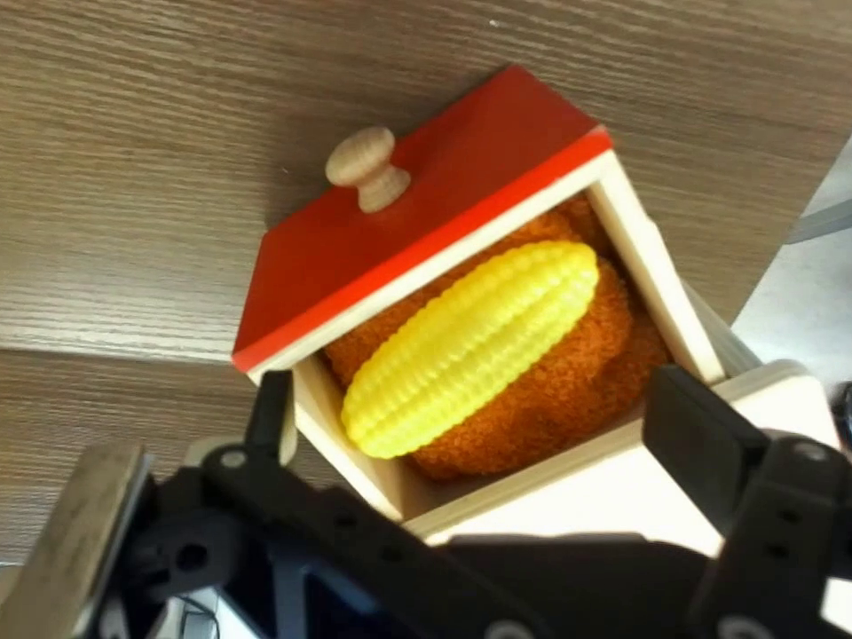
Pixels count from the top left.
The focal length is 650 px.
For a loop over y counting up from 0 in top-left-origin pixel coordinates, which is reached first, the round wooden knob or the yellow corn?
[a] the round wooden knob [b] the yellow corn
Answer:
[a]
Splitting the picture with one vertical line so the round wooden knob and the yellow corn land on different sides, which side gets the round wooden knob: left or right?
[a] left [b] right
Answer:
[a]
If a cover slid in from the right edge of the image, would the round wooden knob be hidden before or after the yellow corn?
[a] before [b] after
Answer:
[b]
With y growing downward, would a filter keeping objects whose y is greater than the y of the round wooden knob keep the yellow corn?
[a] no [b] yes
Answer:
[b]
